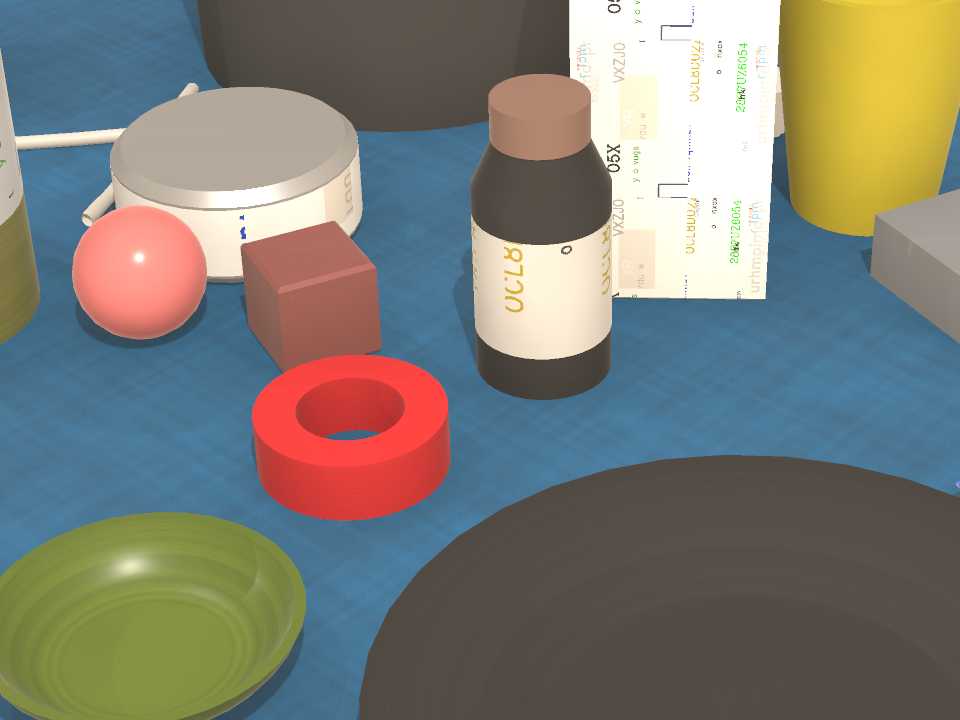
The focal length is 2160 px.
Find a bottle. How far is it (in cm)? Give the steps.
Location: (542, 242)
Edges: (541, 74), (541, 399)
Apparent span = 399 − 74 = 325 px
True span ≈ 9.9 cm
Distance from the camera = focal length × true span / apparent span = 2160 × 9.9 / 325 = 65.8 cm
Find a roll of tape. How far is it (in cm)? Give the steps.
Location: (352, 466)
Edges: (255, 441), (449, 433)
Apparent span = √((449 − 255)² + (441 − 433)²) = 194 px
True span ≈ 5.6 cm
Distance from the camera = focal length × true span / apparent span = 2160 × 5.6 / 194 = 62.4 cm
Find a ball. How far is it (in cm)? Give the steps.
Location: (139, 272)
Edges: (72, 272), (206, 272)
Apparent span = 206 − 72 = 134 px
True span ≈ 4.2 cm
Distance from the camera = focal length × true span / apparent span = 2160 × 4.2 / 134 = 67.7 cm
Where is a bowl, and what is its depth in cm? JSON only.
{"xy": [146, 619], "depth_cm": 57.5}
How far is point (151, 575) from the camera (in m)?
0.587
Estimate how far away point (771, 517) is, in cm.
59.0
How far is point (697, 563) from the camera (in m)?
0.582
